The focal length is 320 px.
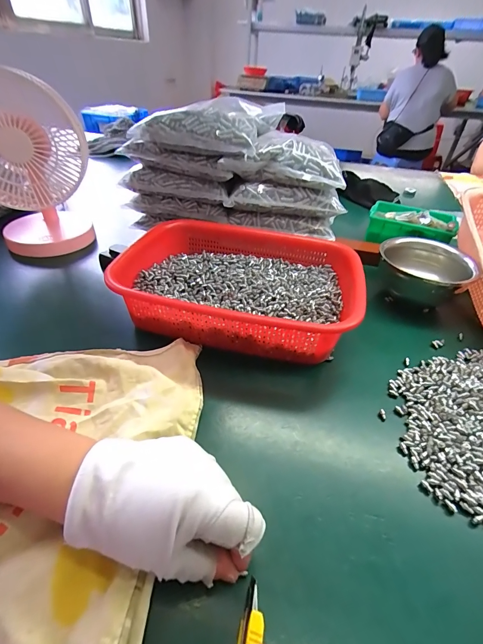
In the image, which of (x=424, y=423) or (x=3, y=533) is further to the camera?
(x=424, y=423)

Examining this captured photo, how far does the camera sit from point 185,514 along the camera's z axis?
0.595ft

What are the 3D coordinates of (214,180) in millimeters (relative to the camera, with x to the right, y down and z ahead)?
(-42, -218, 491)

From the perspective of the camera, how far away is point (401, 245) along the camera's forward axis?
1.588 ft

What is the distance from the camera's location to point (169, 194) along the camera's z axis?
0.521 metres

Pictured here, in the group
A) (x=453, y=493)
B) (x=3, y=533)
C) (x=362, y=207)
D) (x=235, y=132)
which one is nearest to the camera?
(x=3, y=533)

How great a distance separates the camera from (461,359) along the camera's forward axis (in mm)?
372

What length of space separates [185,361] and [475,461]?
276mm

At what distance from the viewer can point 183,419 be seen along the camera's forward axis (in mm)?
281

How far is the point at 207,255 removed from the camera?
455 mm

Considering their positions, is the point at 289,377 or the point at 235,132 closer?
the point at 289,377

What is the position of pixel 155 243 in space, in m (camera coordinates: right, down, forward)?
(-0.123, -0.111, 0.455)

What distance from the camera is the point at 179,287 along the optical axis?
0.397 meters

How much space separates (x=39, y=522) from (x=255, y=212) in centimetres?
45.4

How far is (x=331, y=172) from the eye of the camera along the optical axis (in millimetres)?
456

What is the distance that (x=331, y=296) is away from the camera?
39.6 cm

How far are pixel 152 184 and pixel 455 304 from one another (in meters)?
0.485

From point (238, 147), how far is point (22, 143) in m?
0.295

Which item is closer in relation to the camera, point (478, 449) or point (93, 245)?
point (478, 449)

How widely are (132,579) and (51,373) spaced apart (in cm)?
20.7

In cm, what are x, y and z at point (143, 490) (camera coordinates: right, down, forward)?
(-5.8, 9.9, 18.8)

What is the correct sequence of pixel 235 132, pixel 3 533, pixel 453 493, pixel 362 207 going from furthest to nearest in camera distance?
pixel 362 207, pixel 235 132, pixel 453 493, pixel 3 533

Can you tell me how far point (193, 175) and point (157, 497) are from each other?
451mm
